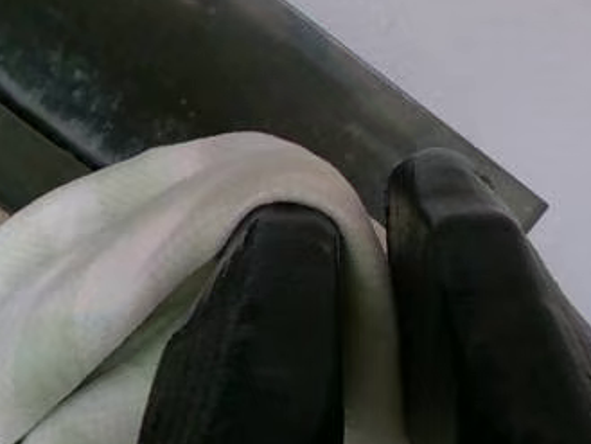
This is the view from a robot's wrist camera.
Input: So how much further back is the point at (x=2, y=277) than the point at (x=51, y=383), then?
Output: Approximately 0.9 inches.
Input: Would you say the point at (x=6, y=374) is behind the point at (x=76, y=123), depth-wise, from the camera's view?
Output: No.
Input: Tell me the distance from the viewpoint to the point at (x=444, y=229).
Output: Approximately 2.9 inches.
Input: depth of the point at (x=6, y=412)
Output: Approximately 3.6 inches.
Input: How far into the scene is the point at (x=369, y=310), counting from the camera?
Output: Approximately 3.3 inches.
